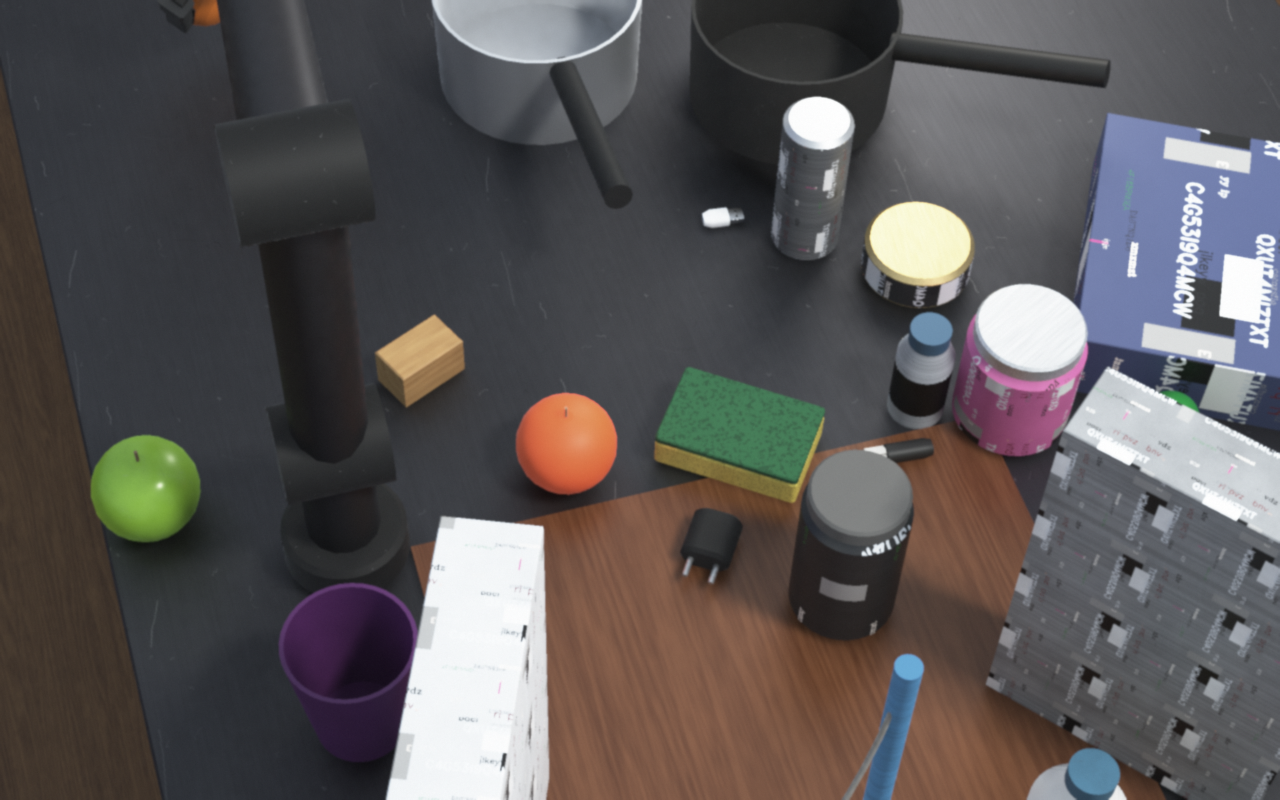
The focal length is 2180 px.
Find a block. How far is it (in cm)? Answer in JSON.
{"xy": [420, 360], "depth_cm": 160.1}
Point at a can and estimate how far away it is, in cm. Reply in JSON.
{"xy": [917, 255], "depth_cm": 167.2}
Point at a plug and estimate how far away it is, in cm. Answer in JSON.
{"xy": [711, 541], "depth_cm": 152.5}
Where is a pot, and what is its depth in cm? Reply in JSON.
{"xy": [826, 54], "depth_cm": 184.4}
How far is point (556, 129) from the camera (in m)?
1.768
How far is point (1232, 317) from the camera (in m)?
1.609
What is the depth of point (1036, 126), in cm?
180.5
